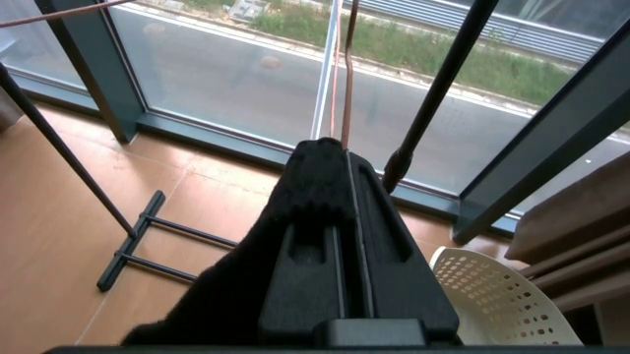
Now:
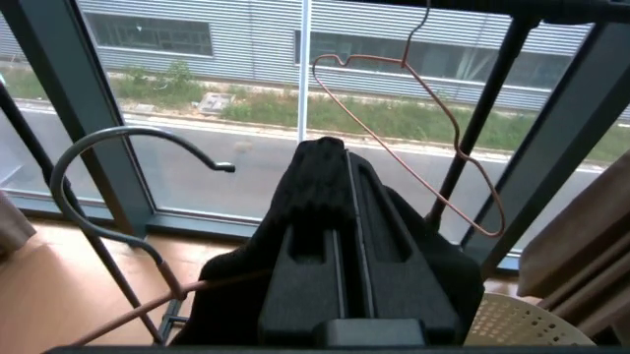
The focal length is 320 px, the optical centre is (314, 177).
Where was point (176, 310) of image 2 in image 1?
[154, 211]
